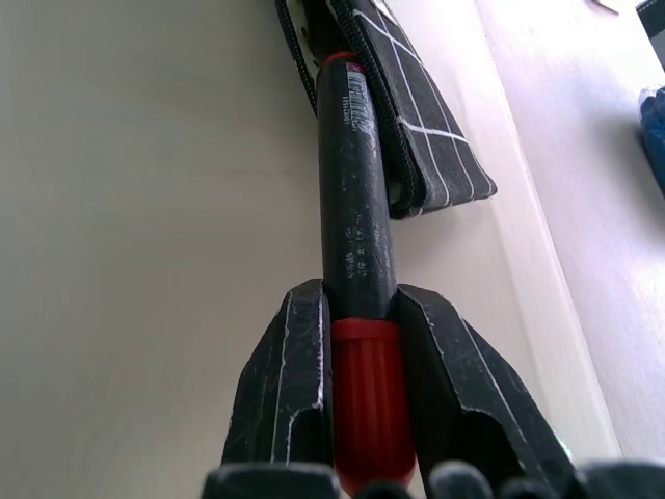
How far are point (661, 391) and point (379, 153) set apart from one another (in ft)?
0.942

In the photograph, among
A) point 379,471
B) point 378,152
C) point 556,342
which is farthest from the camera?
point 556,342

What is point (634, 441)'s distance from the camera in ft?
0.796

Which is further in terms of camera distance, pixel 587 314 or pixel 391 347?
pixel 587 314

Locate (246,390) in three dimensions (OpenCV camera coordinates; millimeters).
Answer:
(-12, 21, 62)

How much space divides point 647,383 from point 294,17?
12.11 inches

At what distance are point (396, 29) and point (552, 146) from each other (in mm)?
215

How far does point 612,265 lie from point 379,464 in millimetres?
306

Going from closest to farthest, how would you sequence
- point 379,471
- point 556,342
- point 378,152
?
point 379,471 < point 378,152 < point 556,342

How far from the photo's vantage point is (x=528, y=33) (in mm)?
373

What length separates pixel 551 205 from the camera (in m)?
0.291

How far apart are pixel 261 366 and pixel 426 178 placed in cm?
10.3

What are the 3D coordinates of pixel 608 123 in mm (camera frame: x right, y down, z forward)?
(265, -119, 382)

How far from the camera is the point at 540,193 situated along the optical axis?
0.290 meters

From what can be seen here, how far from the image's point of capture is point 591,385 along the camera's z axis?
0.243m

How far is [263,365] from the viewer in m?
0.065

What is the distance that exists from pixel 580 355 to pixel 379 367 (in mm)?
228

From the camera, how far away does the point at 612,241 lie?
1.020 ft

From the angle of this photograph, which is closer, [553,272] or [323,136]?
[323,136]

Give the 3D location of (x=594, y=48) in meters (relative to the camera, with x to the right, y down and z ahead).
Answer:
(0.286, -0.214, 0.432)

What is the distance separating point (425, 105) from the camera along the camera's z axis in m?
0.161

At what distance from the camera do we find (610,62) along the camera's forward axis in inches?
17.22
